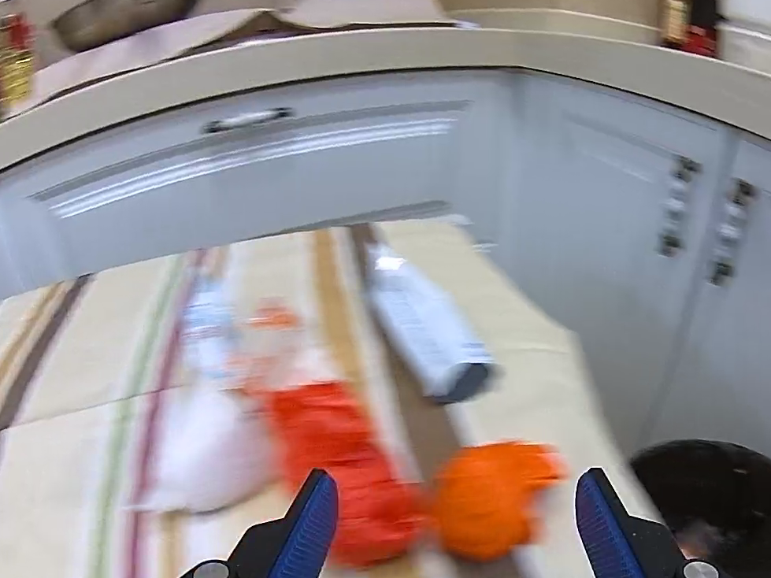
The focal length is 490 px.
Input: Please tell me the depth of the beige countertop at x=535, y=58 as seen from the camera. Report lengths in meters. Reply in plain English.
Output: From where the picture was taken, the beige countertop at x=535, y=58 is about 0.594m away.
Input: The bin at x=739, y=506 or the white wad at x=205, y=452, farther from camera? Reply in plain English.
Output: Between the bin at x=739, y=506 and the white wad at x=205, y=452, the one lying at greater depth is the bin.
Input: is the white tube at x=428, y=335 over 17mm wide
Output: Yes
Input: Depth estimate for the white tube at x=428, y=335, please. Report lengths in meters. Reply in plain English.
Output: Along the camera's viewing axis, the white tube at x=428, y=335 is 0.257m out.
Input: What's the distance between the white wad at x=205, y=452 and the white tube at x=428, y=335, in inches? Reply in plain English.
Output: The real-world distance between the white wad at x=205, y=452 and the white tube at x=428, y=335 is approximately 5.1in.
